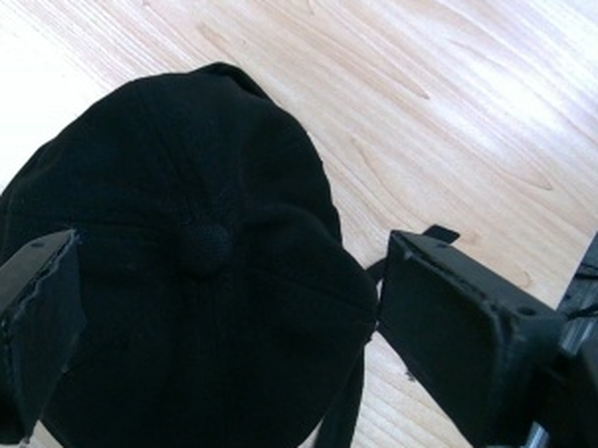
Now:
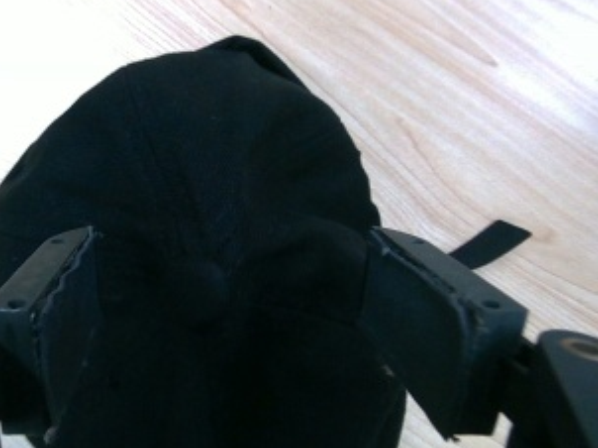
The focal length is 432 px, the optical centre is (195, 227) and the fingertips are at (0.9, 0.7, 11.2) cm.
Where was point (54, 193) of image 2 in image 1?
[77, 179]
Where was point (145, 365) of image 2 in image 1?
[152, 326]
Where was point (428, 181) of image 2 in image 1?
[377, 191]
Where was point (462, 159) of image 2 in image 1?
[404, 174]
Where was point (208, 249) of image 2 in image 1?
[215, 216]
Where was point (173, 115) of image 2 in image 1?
[176, 119]
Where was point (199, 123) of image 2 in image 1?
[197, 127]
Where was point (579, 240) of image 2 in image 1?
[497, 243]
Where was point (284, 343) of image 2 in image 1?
[267, 307]
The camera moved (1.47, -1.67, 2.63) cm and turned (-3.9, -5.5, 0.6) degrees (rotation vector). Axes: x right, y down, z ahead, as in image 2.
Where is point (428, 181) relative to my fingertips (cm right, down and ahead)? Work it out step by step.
Same point in image 1: (377, 191)
Lens distortion: small
Corrected for the turn = (377, 191) rotated by (3.9, 5.5, -0.6) degrees = (429, 156)
Disparity in y = 156 - 181 = -25 px
Pixels from centre = 156 - 227 = -71 px
Depth = (focal length * move down - pixels from centre * move ahead) / disparity = (432 * (-1.67) - (-71) * 2.63) / (-25) = (-721.44 - (-186.73)) / (-25) = -534.71 / (-25) = 21.4 cm
Right of the camera ≈ 11.7 cm
Down from the camera ≈ -2.3 cm
From the fingertips = (right, down, depth) - fingertips = (11.7, -2.3, 21.4) - (0.9, 0.7, 11.2) = (10.8, -3.0, 10.2) cm
Would the fingertips close on that exact spot? no
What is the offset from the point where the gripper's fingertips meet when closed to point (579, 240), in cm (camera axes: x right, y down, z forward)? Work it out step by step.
Same point in image 1: (497, 243)
Lens distortion: small
Corrected for the turn = (497, 243) rotated by (3.9, 5.5, -0.6) degrees = (563, 210)
Disparity in y = 210 - 240 = -30 px
Pixels from centre = 210 - 227 = -17 px
Depth = (focal length * move down - pixels from centre * move ahead) / disparity = (432 * (-1.67) - (-17) * 2.63) / (-30) = (-721.44 - (-44.71)) / (-30) = -676.73 / (-30) = 22.6 cm
Right of the camera ≈ 20.3 cm
Down from the camera ≈ 0.7 cm
From the fingertips = (right, down, depth) - fingertips = (20.3, 0.7, 22.6) - (0.9, 0.7, 11.2) = (19.4, 0.0, 11.4) cm
Would the fingertips close on that exact spot? no
